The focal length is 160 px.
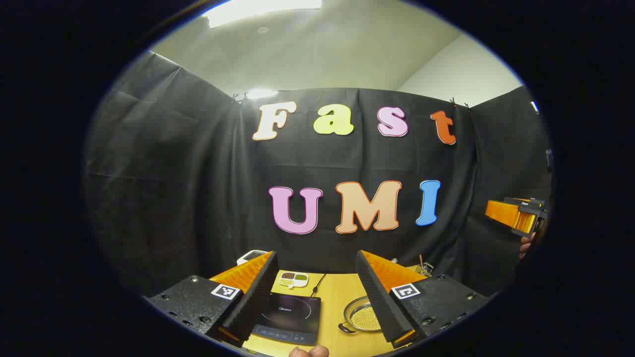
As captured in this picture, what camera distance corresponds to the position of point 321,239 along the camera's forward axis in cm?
79.0

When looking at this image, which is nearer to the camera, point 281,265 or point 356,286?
point 356,286

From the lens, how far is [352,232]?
763mm

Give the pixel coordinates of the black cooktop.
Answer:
(290, 317)

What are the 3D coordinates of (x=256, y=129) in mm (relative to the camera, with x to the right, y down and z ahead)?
(-389, -370, 891)

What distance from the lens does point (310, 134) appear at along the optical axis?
0.83 meters

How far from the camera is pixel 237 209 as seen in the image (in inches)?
33.17

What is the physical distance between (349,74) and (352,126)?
0.70 meters

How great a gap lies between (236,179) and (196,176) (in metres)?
0.27

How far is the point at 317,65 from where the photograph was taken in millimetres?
916

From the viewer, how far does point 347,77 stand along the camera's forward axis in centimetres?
102.7

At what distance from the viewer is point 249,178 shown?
0.88 m

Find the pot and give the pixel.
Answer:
(362,316)

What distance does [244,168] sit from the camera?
88.9cm

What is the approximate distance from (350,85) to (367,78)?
205mm

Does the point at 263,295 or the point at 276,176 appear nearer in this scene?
the point at 263,295

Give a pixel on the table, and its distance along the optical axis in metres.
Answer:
[342, 297], 0.542 metres

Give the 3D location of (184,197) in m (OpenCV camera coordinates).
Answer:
(-0.654, 0.086, 0.565)

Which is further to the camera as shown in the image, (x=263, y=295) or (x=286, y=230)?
(x=286, y=230)

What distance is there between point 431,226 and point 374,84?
53.37 inches
